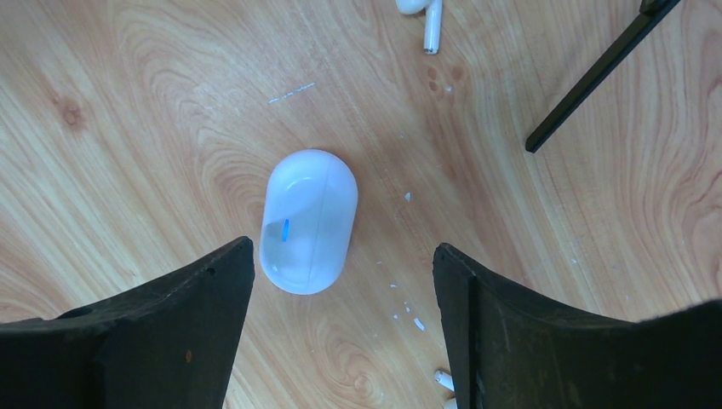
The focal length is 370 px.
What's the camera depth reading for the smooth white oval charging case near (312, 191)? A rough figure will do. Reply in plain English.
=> The smooth white oval charging case appears at a camera distance of 151 mm.
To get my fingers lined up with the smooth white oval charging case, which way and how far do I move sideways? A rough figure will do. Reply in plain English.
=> To line the gripper up with the smooth white oval charging case, it needs to move 13 mm left.
